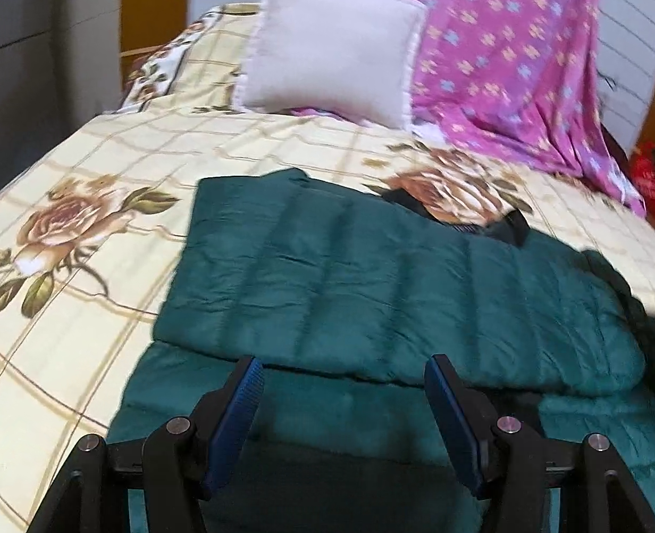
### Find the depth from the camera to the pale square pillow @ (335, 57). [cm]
60.1cm, roughly.

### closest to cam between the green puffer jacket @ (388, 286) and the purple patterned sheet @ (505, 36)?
It's the green puffer jacket.

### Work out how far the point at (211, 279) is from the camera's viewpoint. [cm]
Looks like 20.0cm.

